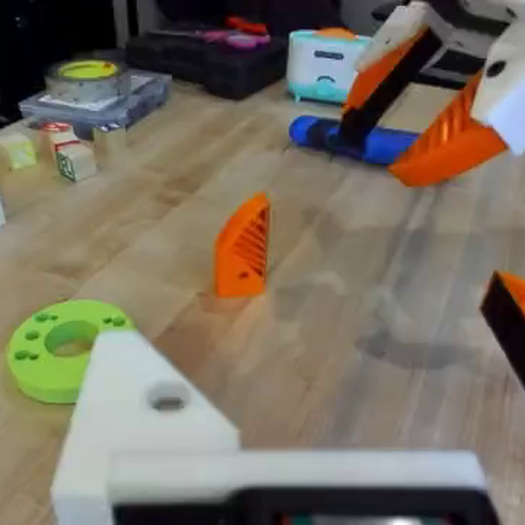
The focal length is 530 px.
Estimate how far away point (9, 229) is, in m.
0.52
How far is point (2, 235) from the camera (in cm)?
51.3
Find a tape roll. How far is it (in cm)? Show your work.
Location: (88, 80)
Endpoints: (47, 84), (128, 77)
Apparent span = √((128 - 47)² + (84 - 77)²) = 81 px
Actual span ≈ 10.7 cm
Distance = focal length × actual span / apparent span = 530 × 10.7 / 81 = 70.0 cm
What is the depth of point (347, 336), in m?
0.41
